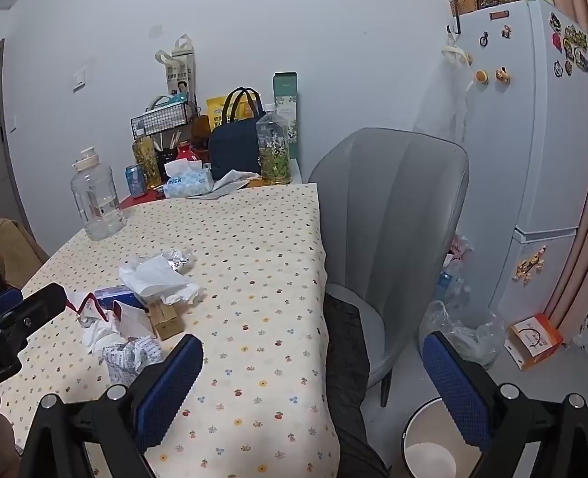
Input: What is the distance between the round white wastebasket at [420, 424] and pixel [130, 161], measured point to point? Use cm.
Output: 149.6 cm
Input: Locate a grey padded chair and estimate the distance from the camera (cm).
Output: [402, 198], 60.3 cm
